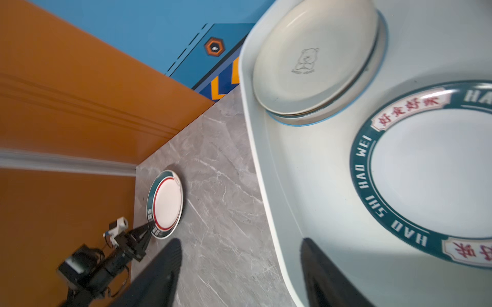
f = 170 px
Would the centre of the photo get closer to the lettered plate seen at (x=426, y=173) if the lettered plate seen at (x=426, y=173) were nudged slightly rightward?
no
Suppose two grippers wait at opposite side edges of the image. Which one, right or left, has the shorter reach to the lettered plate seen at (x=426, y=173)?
right
